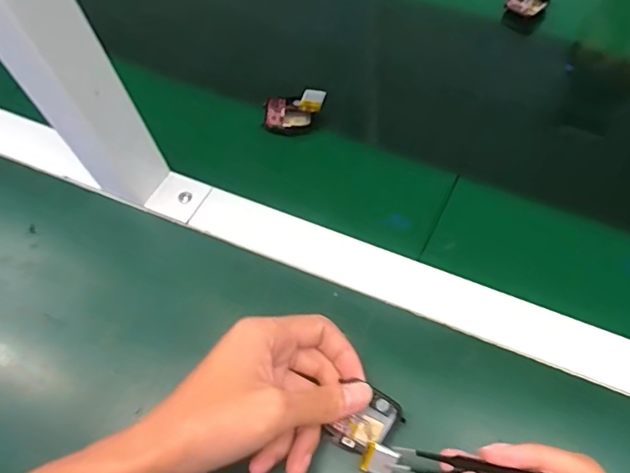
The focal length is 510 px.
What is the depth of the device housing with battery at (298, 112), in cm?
45.1
